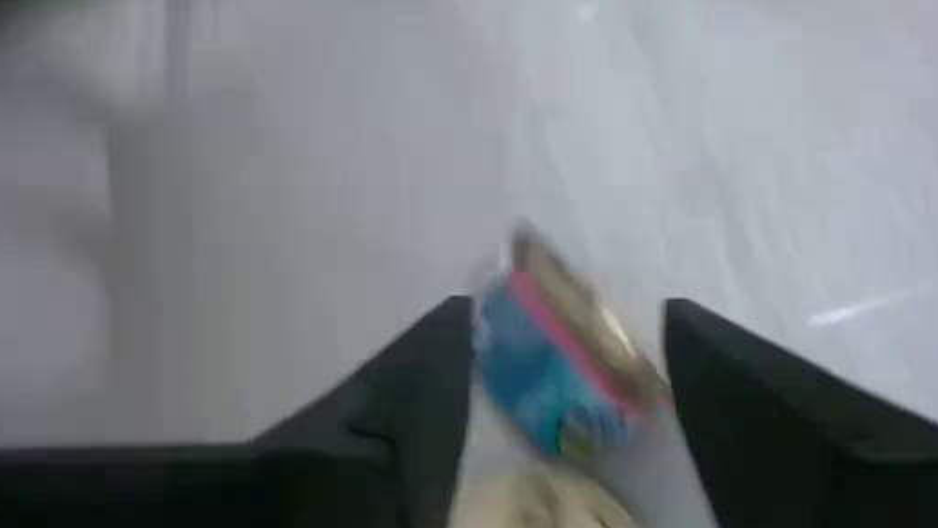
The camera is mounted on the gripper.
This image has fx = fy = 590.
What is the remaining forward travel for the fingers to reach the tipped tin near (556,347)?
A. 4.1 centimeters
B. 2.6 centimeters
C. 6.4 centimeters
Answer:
C
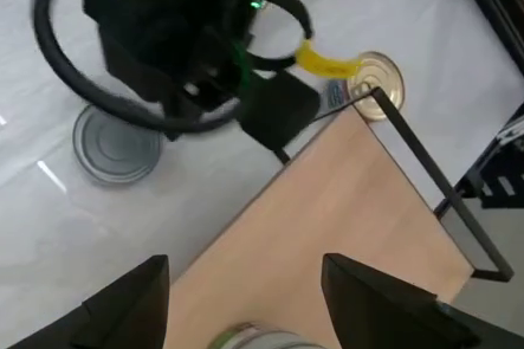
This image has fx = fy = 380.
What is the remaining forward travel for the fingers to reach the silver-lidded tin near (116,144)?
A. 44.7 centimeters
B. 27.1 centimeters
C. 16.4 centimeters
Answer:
B
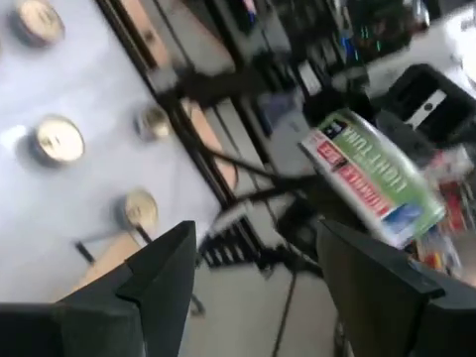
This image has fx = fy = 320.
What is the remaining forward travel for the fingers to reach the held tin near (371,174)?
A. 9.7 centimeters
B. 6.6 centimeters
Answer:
A
